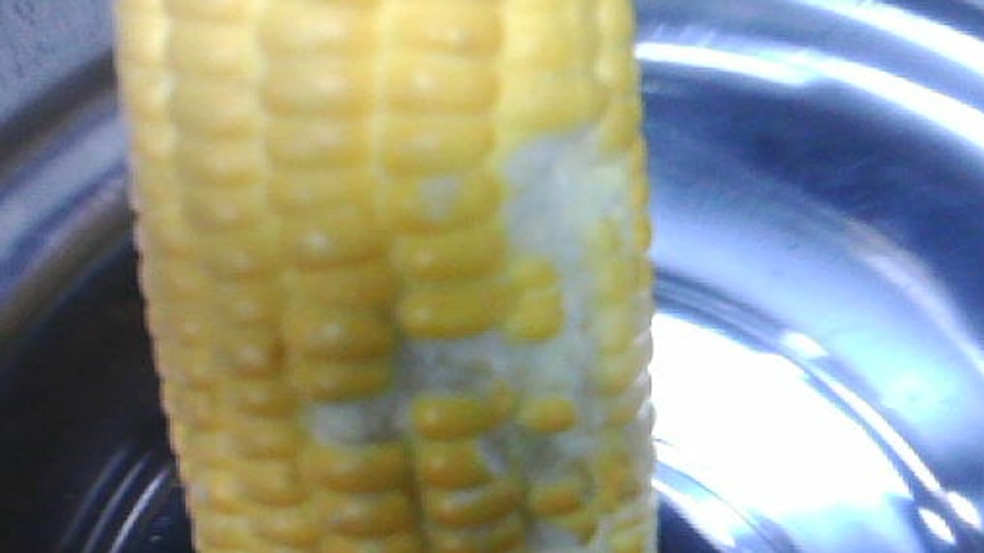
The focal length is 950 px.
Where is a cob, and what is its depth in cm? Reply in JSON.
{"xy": [379, 99], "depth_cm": 7.3}
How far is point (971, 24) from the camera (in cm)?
13.2
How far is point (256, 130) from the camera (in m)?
0.074
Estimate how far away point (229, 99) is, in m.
0.074
